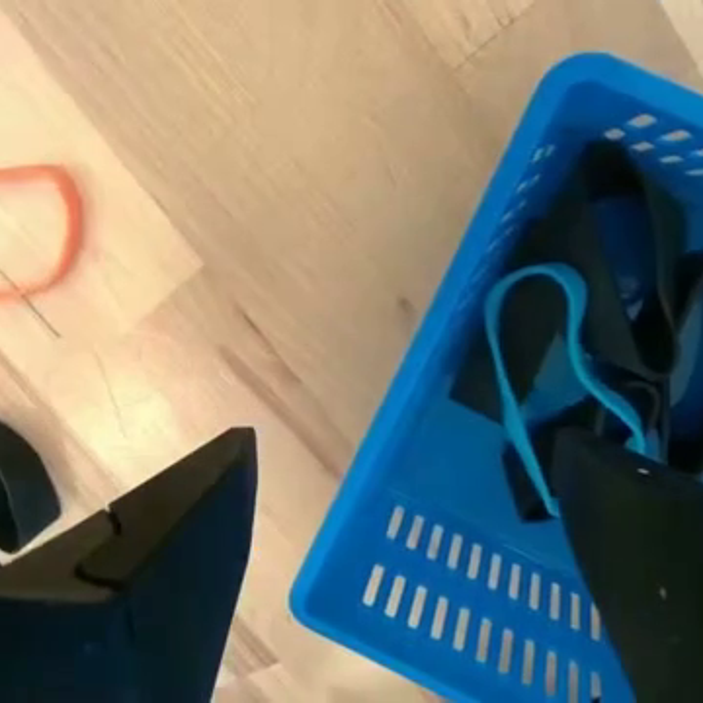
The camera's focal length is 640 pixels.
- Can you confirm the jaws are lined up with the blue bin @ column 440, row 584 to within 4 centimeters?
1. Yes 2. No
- 2
